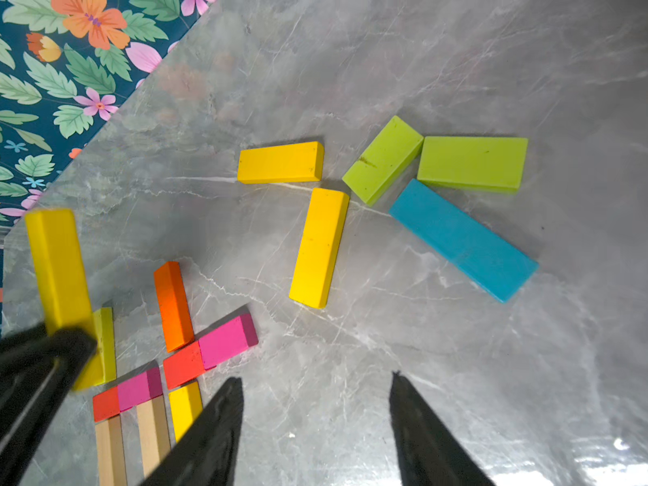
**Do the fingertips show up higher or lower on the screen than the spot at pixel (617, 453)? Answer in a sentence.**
In the shot, the fingertips appear higher than the spot at pixel (617, 453).

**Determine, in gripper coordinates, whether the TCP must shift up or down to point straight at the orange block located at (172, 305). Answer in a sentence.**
Move down.

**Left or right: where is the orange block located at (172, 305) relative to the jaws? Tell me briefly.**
left

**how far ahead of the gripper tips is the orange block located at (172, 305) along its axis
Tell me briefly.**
Estimated 17.5 cm.

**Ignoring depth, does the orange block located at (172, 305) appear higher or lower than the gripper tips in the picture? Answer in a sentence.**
In the picture, the orange block located at (172, 305) appears higher than the gripper tips.

